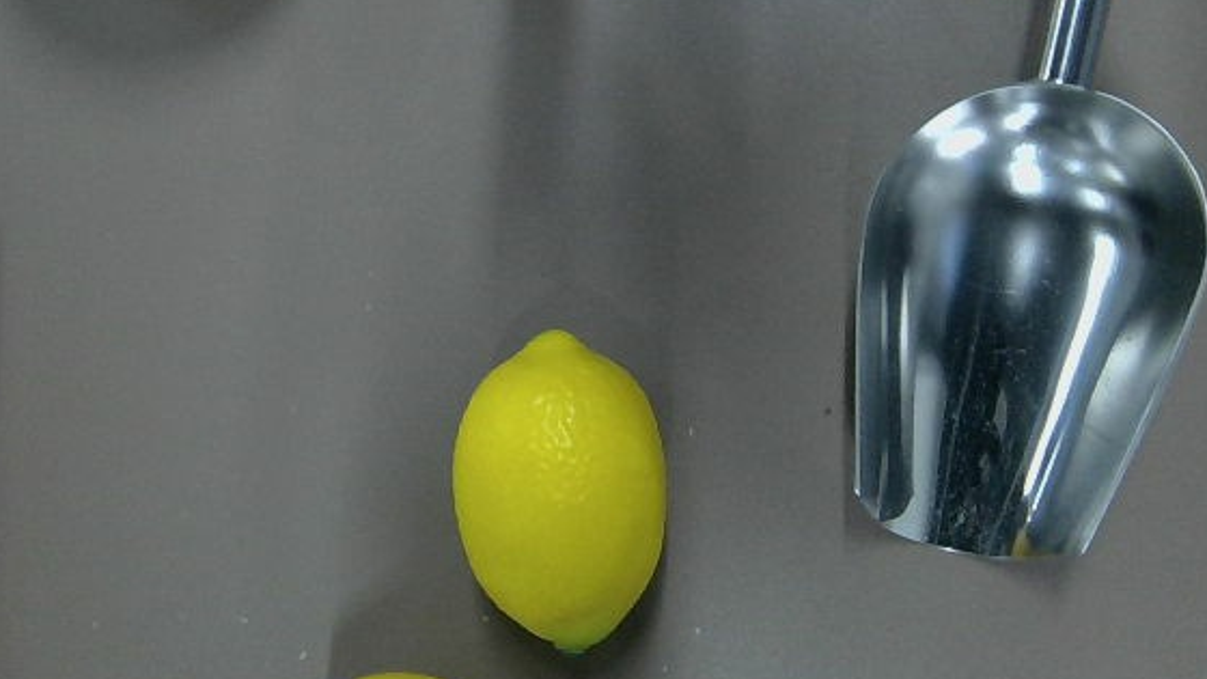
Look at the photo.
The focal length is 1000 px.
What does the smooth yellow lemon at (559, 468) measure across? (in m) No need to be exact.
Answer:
Maybe 0.07 m.
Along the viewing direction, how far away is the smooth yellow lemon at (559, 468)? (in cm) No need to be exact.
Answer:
The depth is 28 cm.
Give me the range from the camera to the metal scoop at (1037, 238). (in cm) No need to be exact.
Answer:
30 cm from the camera.
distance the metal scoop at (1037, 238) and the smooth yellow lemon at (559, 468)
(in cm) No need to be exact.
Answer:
That's roughly 16 cm.
